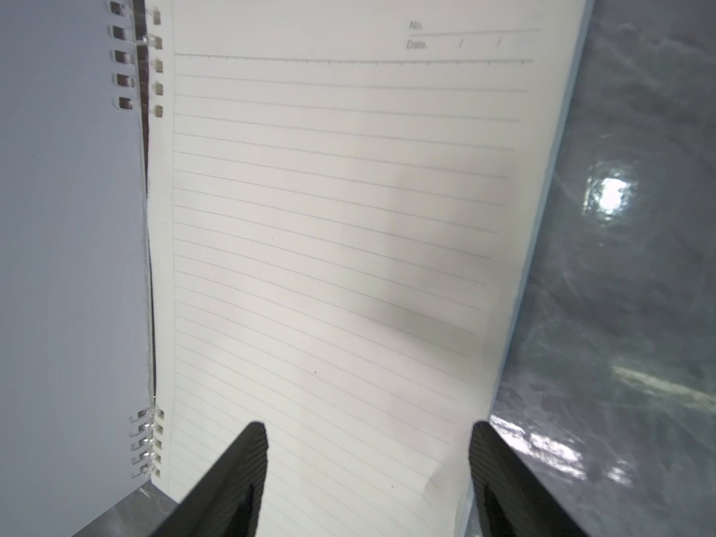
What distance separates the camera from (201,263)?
0.183m

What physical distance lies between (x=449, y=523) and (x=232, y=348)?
0.423 feet

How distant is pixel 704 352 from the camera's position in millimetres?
94

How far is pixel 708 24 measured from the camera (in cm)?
8.4

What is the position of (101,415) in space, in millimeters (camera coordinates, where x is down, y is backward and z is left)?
(76, -191, 143)

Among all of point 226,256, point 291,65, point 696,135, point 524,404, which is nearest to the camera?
point 696,135

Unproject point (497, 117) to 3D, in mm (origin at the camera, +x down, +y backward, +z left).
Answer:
(-49, -109, -48)

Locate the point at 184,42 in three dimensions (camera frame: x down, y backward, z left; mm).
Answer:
(-107, -165, 88)

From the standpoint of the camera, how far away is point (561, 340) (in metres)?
0.111

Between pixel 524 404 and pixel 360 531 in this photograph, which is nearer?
pixel 524 404

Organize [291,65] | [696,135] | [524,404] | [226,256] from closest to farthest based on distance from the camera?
[696,135], [524,404], [291,65], [226,256]

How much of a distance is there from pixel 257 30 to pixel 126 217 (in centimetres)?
11.1

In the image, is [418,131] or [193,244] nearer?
[418,131]

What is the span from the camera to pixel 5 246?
143 millimetres

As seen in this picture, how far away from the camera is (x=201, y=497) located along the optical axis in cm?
7.0

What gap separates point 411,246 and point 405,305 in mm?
23

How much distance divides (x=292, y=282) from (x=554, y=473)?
0.413 ft

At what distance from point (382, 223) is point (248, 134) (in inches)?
3.08

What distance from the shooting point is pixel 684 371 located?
0.319 ft

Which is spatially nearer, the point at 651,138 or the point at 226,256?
the point at 651,138

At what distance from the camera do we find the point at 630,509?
0.108m

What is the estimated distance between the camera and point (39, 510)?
0.178m

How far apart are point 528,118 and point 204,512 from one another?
132 millimetres
